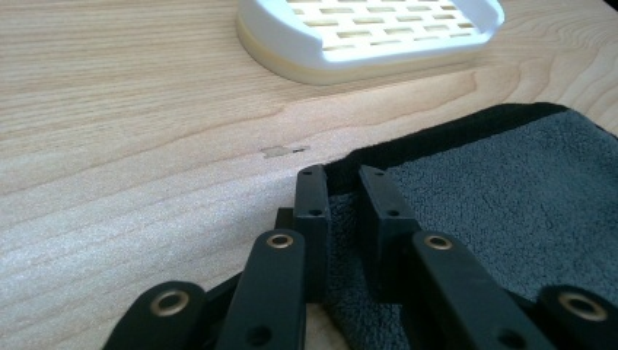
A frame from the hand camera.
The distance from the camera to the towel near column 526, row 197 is 0.13 meters.
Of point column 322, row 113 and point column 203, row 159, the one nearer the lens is point column 203, row 159.
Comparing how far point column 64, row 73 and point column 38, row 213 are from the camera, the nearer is point column 38, row 213.
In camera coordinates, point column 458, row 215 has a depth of 0.11 meters.
